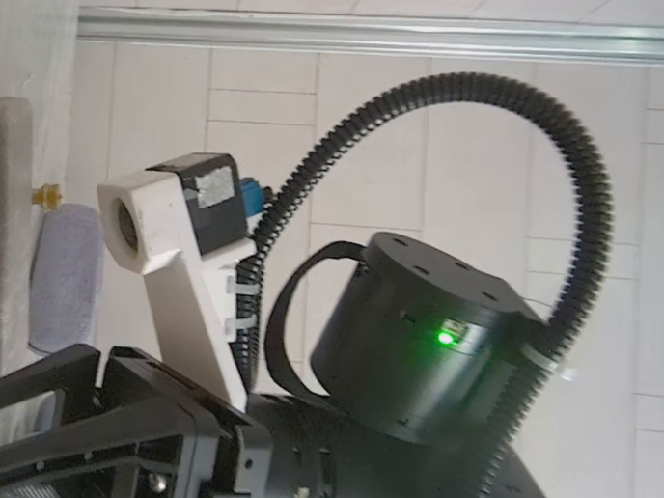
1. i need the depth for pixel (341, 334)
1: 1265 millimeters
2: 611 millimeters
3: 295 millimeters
3
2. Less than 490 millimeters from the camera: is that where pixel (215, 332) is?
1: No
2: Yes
2
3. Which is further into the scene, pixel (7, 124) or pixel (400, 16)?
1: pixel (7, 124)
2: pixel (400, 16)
2
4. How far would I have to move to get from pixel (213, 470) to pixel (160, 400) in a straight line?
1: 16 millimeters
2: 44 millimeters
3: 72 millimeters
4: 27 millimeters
4
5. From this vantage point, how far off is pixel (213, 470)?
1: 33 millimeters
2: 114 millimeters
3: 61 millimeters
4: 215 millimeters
4
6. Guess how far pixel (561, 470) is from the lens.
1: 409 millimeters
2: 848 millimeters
2
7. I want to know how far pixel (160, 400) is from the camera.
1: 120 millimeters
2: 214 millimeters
2
